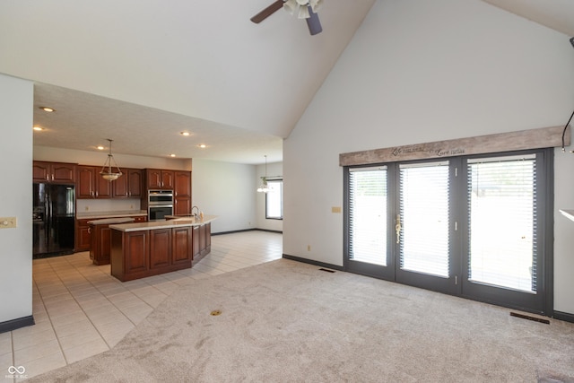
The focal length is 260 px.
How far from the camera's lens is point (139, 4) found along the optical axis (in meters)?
2.79

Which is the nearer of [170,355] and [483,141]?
[170,355]

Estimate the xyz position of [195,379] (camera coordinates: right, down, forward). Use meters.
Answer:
(-0.72, 1.50, 2.10)

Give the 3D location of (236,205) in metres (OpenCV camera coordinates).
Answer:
(-1.99, 0.56, 10.36)

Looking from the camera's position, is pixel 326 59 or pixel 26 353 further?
pixel 326 59

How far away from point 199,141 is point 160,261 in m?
2.79

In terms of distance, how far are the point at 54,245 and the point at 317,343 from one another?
6806mm

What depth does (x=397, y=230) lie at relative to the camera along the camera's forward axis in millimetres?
4391

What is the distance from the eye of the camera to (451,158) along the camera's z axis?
3873 mm

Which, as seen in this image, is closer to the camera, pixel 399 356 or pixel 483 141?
pixel 399 356

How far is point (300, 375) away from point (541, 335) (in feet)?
8.52

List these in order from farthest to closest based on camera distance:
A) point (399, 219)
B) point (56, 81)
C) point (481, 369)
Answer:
point (399, 219) > point (56, 81) > point (481, 369)

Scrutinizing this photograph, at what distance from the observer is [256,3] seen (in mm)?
3320

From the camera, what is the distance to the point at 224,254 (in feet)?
21.9

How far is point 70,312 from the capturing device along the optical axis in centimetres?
333

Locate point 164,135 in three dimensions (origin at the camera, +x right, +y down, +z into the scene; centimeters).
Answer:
(-258, -117, 556)

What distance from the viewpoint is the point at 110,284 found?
4.38 metres

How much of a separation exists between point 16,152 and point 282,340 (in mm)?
3549

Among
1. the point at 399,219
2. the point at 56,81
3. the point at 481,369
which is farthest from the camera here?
the point at 399,219

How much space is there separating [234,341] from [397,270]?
2977 mm

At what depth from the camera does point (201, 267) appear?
5.45 meters

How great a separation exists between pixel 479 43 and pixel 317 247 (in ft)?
13.8

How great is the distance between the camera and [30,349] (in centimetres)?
253
